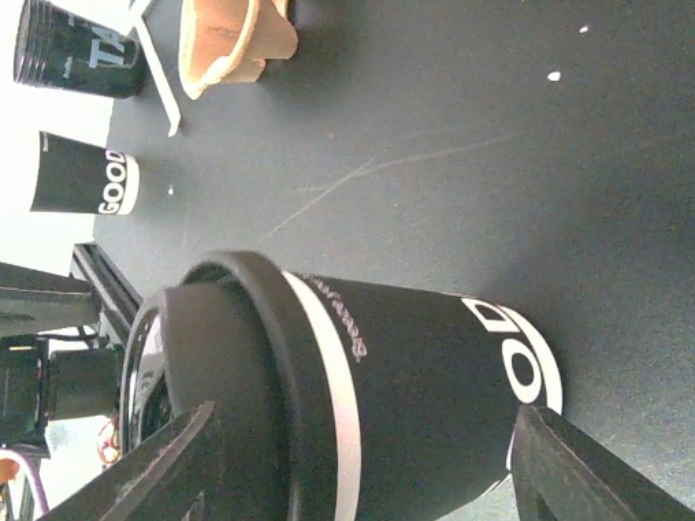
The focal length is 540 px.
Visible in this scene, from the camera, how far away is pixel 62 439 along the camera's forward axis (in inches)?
27.91

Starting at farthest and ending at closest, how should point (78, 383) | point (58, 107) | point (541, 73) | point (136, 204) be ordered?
point (58, 107) → point (136, 204) → point (78, 383) → point (541, 73)

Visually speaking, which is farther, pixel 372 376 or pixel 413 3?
pixel 413 3

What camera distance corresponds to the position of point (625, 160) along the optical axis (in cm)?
16.7

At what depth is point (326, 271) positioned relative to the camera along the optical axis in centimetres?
28.7

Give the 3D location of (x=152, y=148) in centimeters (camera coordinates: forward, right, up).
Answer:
(52.2, -19.1, 11.0)

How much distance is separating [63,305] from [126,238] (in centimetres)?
47.8

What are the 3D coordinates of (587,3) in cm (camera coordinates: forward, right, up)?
(18.0, 8.2, 8.8)

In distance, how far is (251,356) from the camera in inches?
4.38

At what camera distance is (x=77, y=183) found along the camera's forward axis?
1.681 feet

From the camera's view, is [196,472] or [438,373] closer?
[196,472]

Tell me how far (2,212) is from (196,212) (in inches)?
16.34

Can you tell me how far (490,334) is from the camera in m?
0.158

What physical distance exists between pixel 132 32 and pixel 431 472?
1.977ft

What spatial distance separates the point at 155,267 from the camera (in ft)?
1.623

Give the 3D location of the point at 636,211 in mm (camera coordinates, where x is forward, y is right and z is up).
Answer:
(164, 90, 15)

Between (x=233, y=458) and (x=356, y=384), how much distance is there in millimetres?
30

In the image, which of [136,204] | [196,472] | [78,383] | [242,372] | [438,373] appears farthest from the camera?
[136,204]

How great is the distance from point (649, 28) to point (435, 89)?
0.089 meters

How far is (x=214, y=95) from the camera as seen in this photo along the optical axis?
1.365ft

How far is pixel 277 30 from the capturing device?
308 mm

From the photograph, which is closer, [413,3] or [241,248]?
[413,3]

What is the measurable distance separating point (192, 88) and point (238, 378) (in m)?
0.275
